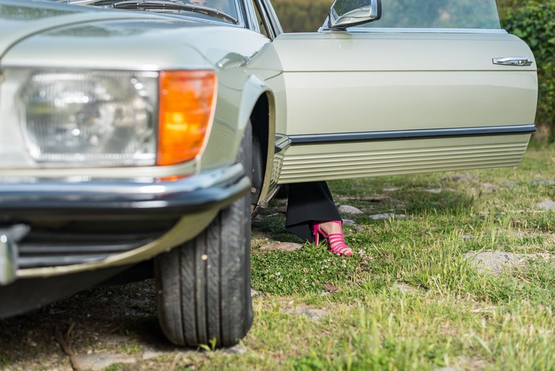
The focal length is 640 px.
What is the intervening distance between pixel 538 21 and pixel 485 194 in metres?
4.56

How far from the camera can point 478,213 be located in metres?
4.24

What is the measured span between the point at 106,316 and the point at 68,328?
0.20 meters

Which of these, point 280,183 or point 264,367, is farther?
point 280,183

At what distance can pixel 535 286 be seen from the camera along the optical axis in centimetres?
265

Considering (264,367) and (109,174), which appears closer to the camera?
(109,174)

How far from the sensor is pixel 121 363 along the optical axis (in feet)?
6.77

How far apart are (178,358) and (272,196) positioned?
1029 millimetres

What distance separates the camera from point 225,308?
204cm

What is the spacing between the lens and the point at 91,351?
7.16ft

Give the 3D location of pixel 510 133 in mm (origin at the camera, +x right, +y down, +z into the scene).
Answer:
(1206, -268, 3311)

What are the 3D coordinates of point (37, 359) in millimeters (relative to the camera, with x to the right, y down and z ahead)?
(-788, 572, 2102)

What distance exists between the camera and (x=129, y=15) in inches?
83.9

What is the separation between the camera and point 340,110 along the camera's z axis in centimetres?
290

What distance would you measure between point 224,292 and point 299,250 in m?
1.39

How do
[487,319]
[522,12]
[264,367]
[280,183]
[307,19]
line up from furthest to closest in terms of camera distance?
[307,19] > [522,12] > [280,183] > [487,319] > [264,367]

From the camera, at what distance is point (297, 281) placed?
2.87m

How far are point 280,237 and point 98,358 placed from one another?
6.23 ft

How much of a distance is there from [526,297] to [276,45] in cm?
149

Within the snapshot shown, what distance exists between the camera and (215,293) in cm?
201

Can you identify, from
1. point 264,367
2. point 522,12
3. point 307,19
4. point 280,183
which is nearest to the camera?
point 264,367

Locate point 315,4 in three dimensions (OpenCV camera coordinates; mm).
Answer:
(863, -4124, 14578)
